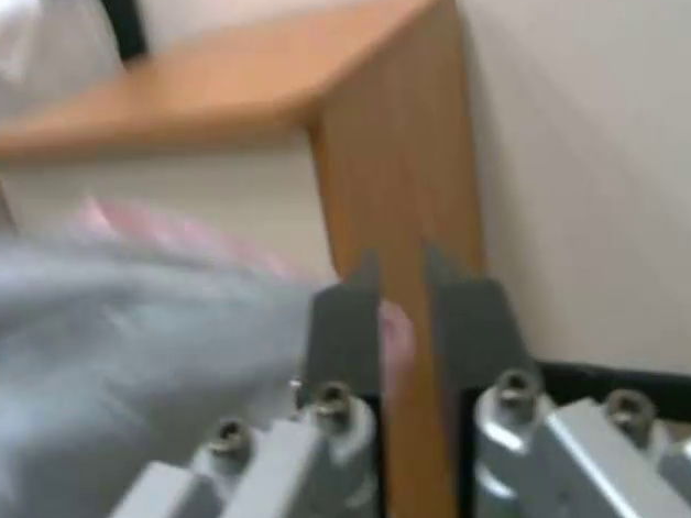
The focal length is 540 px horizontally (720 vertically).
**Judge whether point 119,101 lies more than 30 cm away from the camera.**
yes

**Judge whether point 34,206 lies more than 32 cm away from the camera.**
yes

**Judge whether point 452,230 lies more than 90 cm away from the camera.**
no

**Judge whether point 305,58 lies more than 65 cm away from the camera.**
no

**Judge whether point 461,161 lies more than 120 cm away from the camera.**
no

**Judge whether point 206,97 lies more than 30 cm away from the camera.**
yes

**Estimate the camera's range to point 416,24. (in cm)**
48.9 cm

